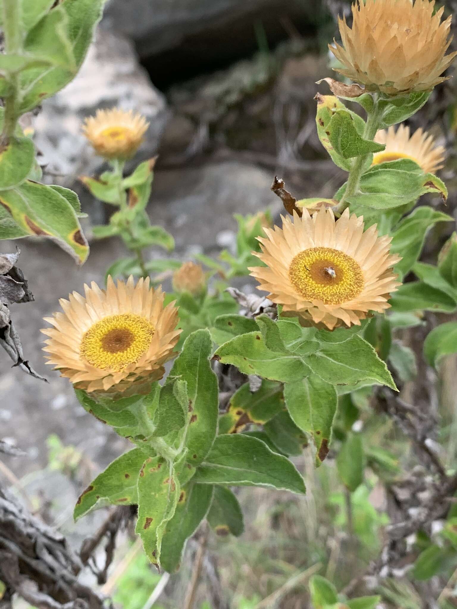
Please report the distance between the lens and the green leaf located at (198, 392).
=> approx. 22.7 cm
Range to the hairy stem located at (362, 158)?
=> approx. 21.1 cm
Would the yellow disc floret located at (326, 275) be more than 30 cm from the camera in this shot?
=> no
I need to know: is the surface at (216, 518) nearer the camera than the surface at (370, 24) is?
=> no
